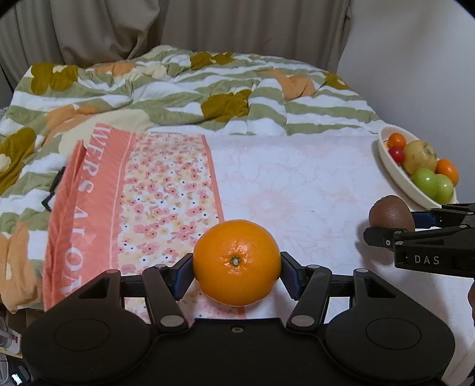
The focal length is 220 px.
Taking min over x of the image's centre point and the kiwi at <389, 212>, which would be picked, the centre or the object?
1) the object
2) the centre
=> 2
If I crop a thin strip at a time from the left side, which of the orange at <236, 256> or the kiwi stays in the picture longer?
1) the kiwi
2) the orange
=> 1
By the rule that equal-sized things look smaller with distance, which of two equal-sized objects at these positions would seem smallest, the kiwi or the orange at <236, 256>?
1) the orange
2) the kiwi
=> 2
